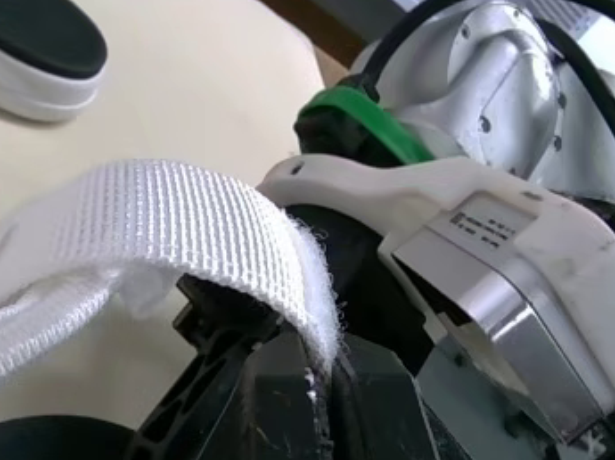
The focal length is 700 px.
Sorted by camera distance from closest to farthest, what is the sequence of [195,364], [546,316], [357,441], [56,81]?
[357,441] < [546,316] < [195,364] < [56,81]

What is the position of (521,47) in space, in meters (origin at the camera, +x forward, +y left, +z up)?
(0.212, -0.061, 0.052)

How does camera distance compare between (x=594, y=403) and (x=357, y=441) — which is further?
(x=594, y=403)

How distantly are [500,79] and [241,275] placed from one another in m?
0.148

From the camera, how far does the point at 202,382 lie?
0.172 metres

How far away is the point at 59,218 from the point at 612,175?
19.7 cm

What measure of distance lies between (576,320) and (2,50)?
0.795 feet

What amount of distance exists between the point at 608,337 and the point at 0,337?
99mm

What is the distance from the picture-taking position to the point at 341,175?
0.590ft

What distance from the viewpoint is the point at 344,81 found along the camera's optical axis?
0.708 feet

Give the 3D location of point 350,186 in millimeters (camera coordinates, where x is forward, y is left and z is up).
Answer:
(173, -10, 10)

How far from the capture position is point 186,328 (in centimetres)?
19.1

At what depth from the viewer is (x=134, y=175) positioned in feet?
0.277

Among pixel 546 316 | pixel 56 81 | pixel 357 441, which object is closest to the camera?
pixel 357 441

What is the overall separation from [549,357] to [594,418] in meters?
0.017

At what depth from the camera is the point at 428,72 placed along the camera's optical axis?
208mm

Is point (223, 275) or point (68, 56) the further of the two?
point (68, 56)

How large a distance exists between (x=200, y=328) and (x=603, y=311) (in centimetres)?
10.2

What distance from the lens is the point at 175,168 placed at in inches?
3.44

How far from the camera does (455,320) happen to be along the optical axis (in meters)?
0.136

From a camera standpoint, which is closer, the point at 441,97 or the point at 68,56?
the point at 441,97

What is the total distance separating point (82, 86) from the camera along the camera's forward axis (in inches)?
11.94

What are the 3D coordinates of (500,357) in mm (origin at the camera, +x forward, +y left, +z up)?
(122, -33, -22)
